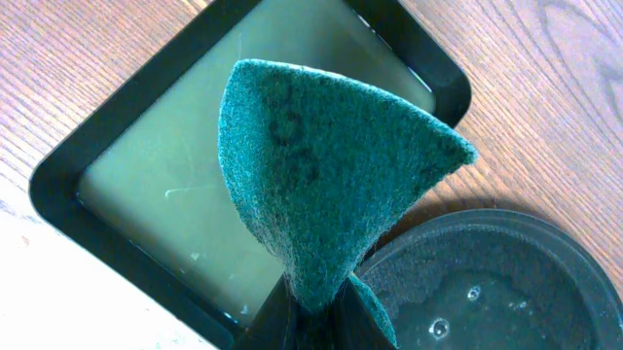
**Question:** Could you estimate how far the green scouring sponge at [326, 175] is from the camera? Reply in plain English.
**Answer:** Judging by eye, the green scouring sponge at [326, 175] is 6.9 cm from the camera.

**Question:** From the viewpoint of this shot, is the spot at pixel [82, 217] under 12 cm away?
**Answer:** nope

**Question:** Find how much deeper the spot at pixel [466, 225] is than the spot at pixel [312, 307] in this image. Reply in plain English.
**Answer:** Along the optical axis, the spot at pixel [466, 225] is offset behind the spot at pixel [312, 307] by 21.4 cm.

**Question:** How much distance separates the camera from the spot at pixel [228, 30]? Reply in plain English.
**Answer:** Along the camera's viewing axis, the spot at pixel [228, 30] is 23.9 cm out.

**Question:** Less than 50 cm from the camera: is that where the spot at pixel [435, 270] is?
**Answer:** yep

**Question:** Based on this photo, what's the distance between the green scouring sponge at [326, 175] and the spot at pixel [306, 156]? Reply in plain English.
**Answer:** As the crow flies, the green scouring sponge at [326, 175] to the spot at pixel [306, 156] is 0.6 cm.

